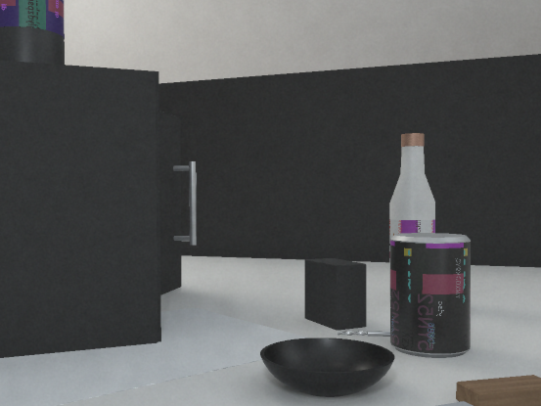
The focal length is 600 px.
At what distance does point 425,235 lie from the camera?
581 millimetres

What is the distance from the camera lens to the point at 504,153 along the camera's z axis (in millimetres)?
1251

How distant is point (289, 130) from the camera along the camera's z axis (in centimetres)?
139.3

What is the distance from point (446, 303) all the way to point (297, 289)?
1.395ft

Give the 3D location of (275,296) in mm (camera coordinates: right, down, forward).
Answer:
(7, 138, 881)

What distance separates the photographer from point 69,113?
0.566 metres

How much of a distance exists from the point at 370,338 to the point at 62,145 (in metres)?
0.365

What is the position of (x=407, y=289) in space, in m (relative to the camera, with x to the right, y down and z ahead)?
(0.126, 0.080, 0.559)

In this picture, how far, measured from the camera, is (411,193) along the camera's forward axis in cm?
80.5

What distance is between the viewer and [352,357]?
1.641 ft

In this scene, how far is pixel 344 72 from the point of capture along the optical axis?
1.351 m

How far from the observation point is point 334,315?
666mm
